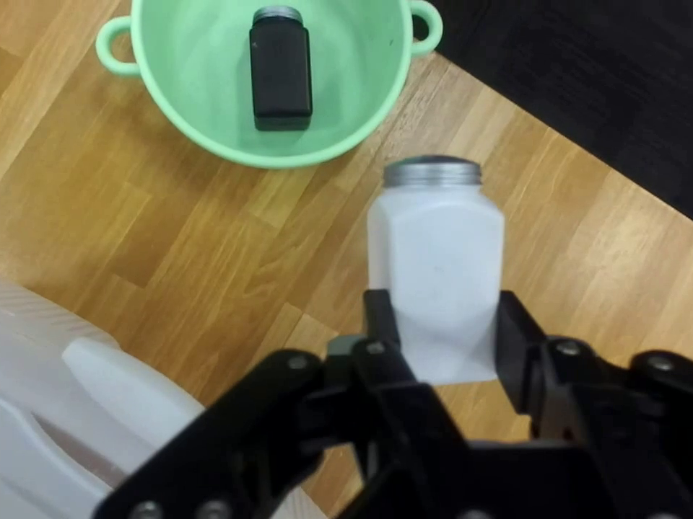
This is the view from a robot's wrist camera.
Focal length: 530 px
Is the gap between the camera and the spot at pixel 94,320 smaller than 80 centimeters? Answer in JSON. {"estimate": true}
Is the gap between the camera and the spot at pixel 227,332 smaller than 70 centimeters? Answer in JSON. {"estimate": true}
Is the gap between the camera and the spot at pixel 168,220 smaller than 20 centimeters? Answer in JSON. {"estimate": false}
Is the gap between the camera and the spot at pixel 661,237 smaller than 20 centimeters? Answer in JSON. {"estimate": false}
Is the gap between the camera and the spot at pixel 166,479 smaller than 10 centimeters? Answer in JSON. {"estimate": true}
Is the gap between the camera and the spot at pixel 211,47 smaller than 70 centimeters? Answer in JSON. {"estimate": true}
